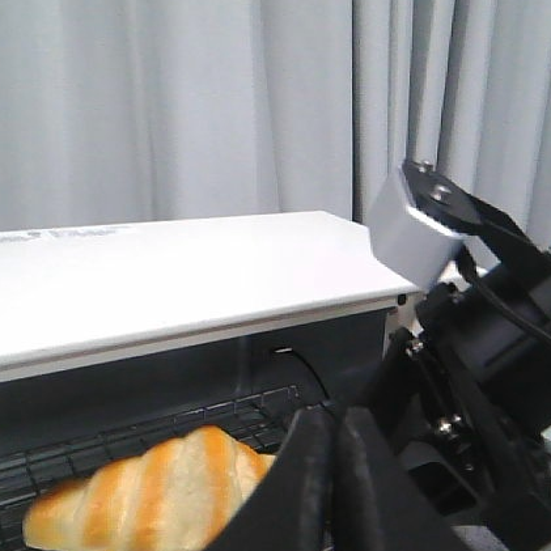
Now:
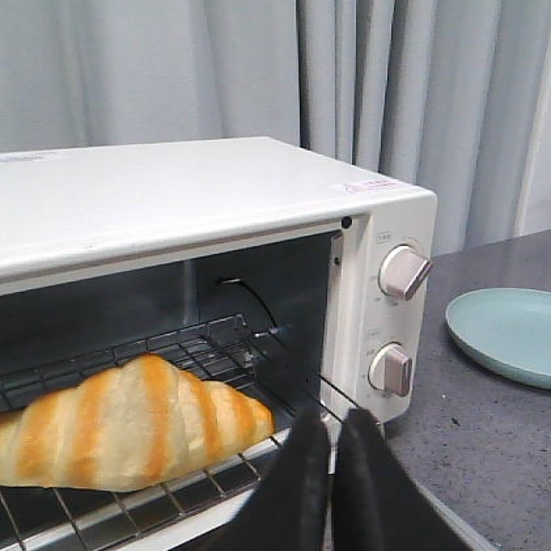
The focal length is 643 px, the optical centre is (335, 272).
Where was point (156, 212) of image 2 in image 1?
[222, 289]
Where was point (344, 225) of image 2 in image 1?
[400, 302]
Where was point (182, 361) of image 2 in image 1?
[236, 430]
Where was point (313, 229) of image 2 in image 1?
[368, 306]
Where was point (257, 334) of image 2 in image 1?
[309, 406]
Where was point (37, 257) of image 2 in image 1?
[115, 332]
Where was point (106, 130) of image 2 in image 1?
[171, 204]
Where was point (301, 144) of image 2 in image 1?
[353, 217]
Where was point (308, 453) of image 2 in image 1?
on the gripper
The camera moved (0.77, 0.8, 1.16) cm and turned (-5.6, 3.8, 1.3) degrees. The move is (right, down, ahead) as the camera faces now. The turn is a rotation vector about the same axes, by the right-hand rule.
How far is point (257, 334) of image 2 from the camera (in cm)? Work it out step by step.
In image 1: (309, 406)
Lens distortion: small
With the camera's turn undone = (309, 406) rotated by (5.6, -3.8, -1.3) degrees = (269, 343)
Disparity in x = 269 - 257 = 12 px
Pixels from centre = 269 - 335 = -66 px
Depth = (focal length × move right - pixels from centre × move ahead) / disparity = (643 × 0.77 - (-66) × 1.16) / 12 = (495.11 - (-76.56)) / 12 = 571.67 / 12 = 47.6 cm
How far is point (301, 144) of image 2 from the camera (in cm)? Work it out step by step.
In image 1: (353, 217)
Lens distortion: small
With the camera's turn undone = (353, 217) rotated by (5.6, -3.8, -1.3) degrees = (308, 153)
Disparity in y = 153 - 144 = 9 px, too small to triangulate
Estimated depth ≈ 73.6 cm
